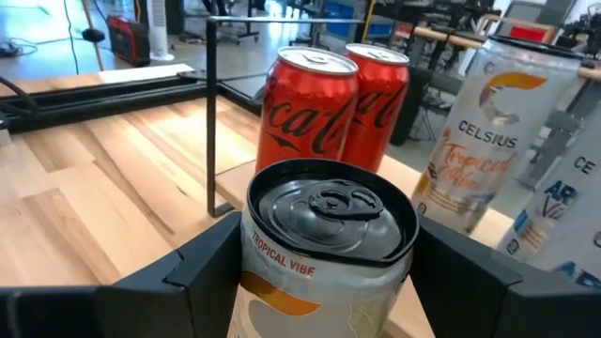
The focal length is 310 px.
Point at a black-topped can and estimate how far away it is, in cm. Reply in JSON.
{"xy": [331, 226], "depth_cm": 8.6}
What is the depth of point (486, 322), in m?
0.063
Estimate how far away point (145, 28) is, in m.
2.965
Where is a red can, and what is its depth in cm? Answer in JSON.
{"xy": [312, 87], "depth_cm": 18.7}
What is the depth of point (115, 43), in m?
3.015
